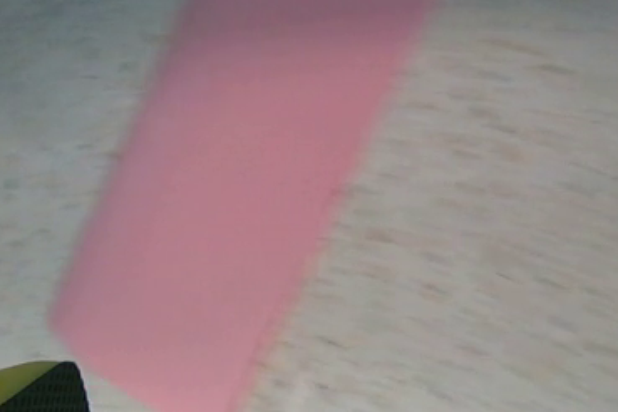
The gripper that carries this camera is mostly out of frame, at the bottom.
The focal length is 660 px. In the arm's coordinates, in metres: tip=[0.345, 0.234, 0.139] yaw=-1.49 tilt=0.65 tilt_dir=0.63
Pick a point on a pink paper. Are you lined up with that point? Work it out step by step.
Pink paper: pixel (295, 30)
Where the gripper would land if lowered straight down: (527, 286)
Gap right in the image ≈ -0.083 m
Gap up in the image ≈ 0.093 m
Image right, in the arm's axes = (cos(yaw), sin(yaw)) = (cos(-1.49), sin(-1.49)) = (0.081, -0.997)
Image up, in the arm's axes = (-sin(yaw), cos(yaw)) = (0.997, 0.081)
Move = gap right × image right + gap up × image up = -0.083 × (0.081, -0.997) + 0.093 × (0.997, 0.081) = (0.086, 0.090) m
Target = tip + move = (0.345, 0.234) + (0.086, 0.090) = (0.431, 0.324) m
Length of the move = √(0.086² + 0.090²) = 0.124 m
Lined up (within 0.02 m)? 0.124 ≥ 0.02, so no
